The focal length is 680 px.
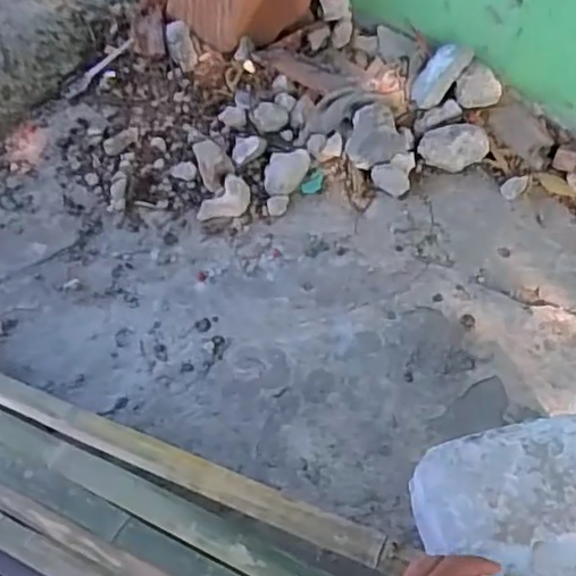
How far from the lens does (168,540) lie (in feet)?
2.166

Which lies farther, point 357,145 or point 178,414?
point 357,145

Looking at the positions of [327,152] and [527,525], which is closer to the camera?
[527,525]

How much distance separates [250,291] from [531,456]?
464 mm

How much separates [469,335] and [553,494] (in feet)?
0.937

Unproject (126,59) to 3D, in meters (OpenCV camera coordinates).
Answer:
(-0.276, -0.394, 1.277)

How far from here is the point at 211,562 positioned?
0.635 m

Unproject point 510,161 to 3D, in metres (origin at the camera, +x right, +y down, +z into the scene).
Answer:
(0.348, -0.194, 1.052)

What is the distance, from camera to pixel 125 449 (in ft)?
2.398

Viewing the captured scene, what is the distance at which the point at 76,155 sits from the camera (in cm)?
117.0

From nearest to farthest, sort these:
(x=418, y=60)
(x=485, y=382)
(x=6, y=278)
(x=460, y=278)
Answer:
(x=485, y=382)
(x=460, y=278)
(x=6, y=278)
(x=418, y=60)

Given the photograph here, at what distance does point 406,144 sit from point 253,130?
249 mm

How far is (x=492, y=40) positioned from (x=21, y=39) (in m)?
0.792

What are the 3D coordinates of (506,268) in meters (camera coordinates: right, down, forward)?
(0.305, -0.026, 0.931)

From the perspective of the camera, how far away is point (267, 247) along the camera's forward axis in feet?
3.320

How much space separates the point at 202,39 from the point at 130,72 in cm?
14.0

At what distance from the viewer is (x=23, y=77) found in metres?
1.251

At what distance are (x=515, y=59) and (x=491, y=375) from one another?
0.539 meters

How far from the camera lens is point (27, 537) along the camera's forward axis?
27.52 inches

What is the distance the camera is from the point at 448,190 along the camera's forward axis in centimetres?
103.4

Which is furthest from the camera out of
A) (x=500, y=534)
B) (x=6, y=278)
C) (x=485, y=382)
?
(x=6, y=278)

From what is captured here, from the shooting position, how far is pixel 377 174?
1052 millimetres

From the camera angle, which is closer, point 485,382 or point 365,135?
point 485,382
